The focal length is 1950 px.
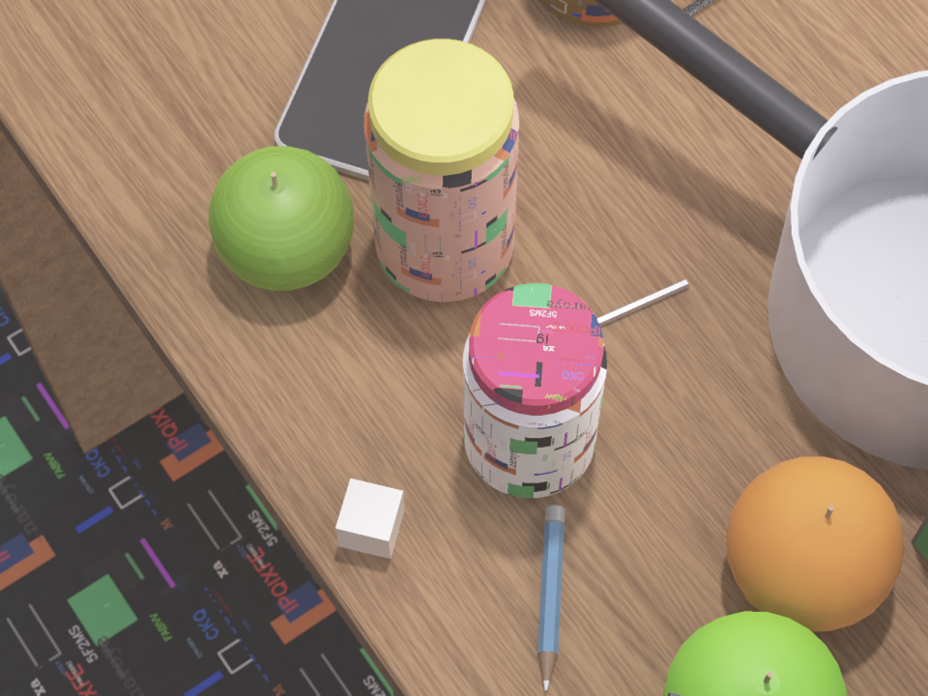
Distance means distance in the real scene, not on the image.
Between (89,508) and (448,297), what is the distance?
97.2 cm

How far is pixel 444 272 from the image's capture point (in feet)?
3.092

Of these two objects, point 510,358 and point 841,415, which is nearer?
point 510,358

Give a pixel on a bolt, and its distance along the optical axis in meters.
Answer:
(697, 6), 1.045 meters

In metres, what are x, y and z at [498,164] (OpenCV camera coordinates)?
(0.015, -0.082, 0.874)

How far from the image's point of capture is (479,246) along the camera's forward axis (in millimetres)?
928

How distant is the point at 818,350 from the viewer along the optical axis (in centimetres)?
90.0

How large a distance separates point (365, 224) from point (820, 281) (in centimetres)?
23.1

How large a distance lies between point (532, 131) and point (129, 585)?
3.080 ft

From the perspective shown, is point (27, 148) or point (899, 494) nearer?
point (899, 494)

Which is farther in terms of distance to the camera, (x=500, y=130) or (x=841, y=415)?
(x=841, y=415)

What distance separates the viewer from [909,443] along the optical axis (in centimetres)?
91.4

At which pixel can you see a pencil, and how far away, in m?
[551, 590], 0.905 m

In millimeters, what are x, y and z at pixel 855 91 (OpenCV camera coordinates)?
(206, -135, 1030)

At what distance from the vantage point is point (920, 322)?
38.11 inches

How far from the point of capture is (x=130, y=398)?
1850mm

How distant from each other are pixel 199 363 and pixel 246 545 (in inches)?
35.34

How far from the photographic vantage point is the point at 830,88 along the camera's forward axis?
40.58 inches

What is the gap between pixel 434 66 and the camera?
0.873 metres
